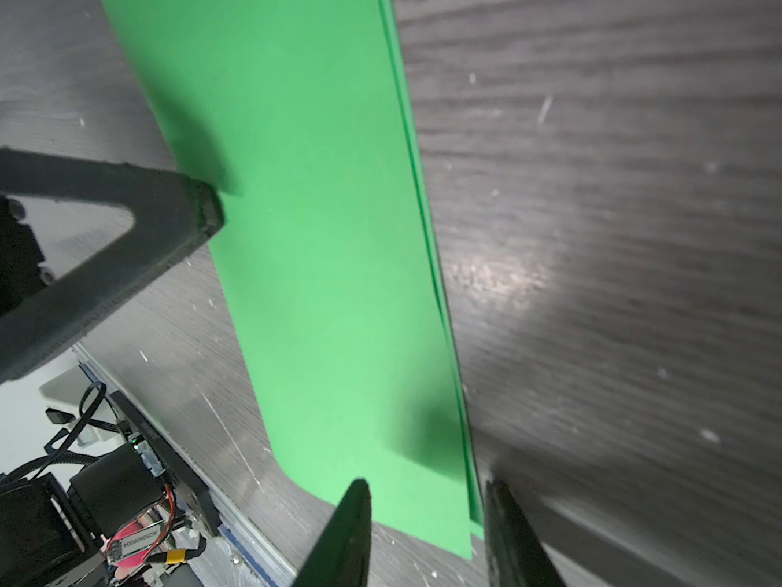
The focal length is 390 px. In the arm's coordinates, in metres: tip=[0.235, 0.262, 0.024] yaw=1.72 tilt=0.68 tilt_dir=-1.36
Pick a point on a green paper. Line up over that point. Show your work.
Green paper: at (254, 19)
Going straight down, the gripper lands at: (449, 469)
Offset right in the image ≈ -0.047 m
Offset up in the image ≈ 0.094 m
Image right, in the arm's axes = (cos(yaw), sin(yaw)) = (cos(1.72), sin(1.72)) = (-0.149, 0.989)
Image up, in the arm's axes = (-sin(yaw), cos(yaw)) = (-0.989, -0.149)
Move = offset right × image right + offset up × image up = -0.047 × (-0.149, 0.989) + 0.094 × (-0.989, -0.149) = (-0.086, -0.060) m
New position = tip + move = (0.235, 0.262) + (-0.086, -0.060) = (0.149, 0.202) m
Distance to move = √((-0.086)² + (-0.060)²) = 0.105 m
Lined up before the move (within 0.02 m)? 0.105 ≥ 0.02, so no
